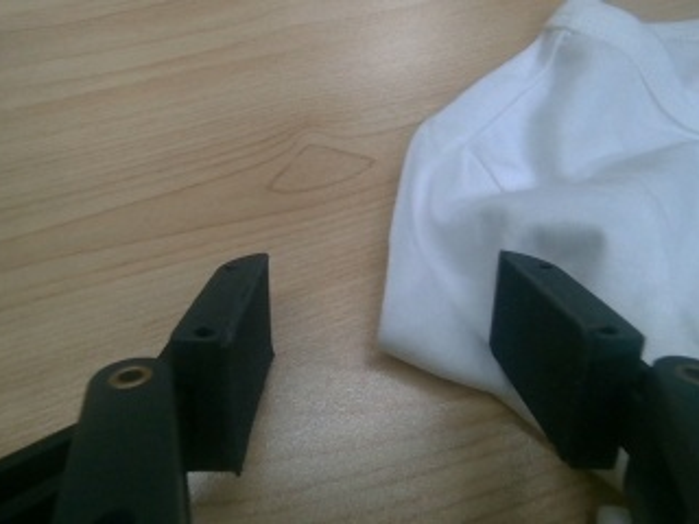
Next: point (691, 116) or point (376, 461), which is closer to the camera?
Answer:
Point (376, 461)
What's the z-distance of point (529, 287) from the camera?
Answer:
Approximately 8 centimetres
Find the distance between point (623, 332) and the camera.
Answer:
Approximately 7 centimetres
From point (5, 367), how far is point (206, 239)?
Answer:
Approximately 5 centimetres
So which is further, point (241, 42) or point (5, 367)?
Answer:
Point (241, 42)
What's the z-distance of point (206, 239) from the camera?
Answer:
Approximately 12 centimetres
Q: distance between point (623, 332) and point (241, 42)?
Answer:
Approximately 14 centimetres
